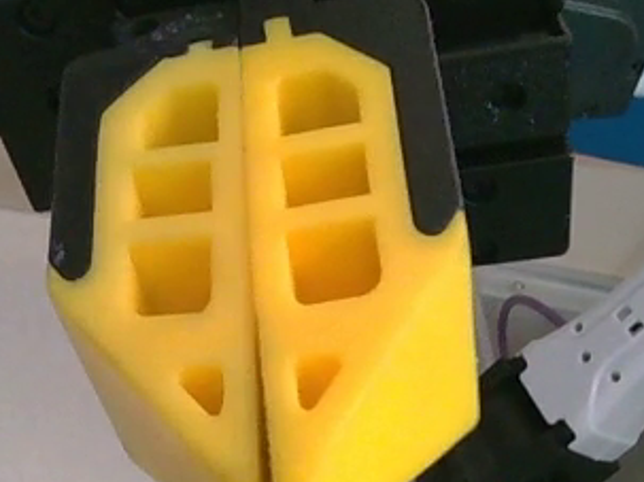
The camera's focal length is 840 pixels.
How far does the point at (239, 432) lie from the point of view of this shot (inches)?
Roughly 3.4 in

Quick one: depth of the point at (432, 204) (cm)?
Roughly 9.7 cm

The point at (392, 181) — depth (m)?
Roughly 0.100 m

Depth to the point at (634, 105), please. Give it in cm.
Roughly 71.5 cm

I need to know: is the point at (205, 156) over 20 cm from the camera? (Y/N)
N

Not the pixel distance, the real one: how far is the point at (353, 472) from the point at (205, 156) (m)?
Roughly 0.043 m

